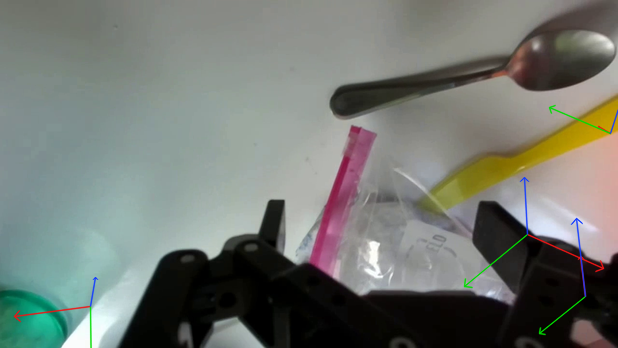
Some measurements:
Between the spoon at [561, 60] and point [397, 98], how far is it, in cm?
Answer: about 9.8 centimeters
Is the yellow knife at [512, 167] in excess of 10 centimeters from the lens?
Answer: yes
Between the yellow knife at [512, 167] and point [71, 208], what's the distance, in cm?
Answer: about 29.9 centimeters
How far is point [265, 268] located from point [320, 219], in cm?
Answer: about 14.8 centimeters
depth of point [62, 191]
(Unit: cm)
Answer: about 22.9 centimeters
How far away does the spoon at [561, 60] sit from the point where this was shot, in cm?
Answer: about 21.1 centimeters
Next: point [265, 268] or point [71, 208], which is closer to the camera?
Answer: point [265, 268]
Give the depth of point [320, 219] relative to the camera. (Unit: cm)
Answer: about 25.0 centimeters
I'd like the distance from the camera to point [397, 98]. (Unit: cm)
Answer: about 22.1 centimeters
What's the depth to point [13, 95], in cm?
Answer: about 20.4 centimeters
